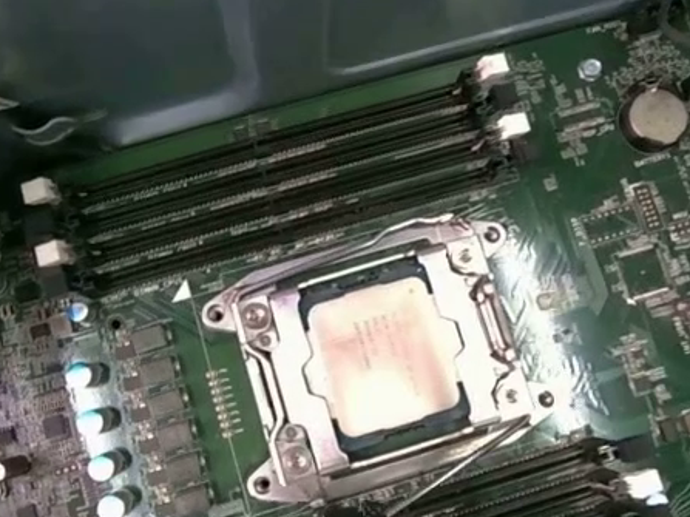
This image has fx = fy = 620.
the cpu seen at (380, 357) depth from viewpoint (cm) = 18.9
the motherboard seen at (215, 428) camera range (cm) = 18.8
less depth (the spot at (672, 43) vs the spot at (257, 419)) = spot at (257, 419)
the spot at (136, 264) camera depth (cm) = 19.4
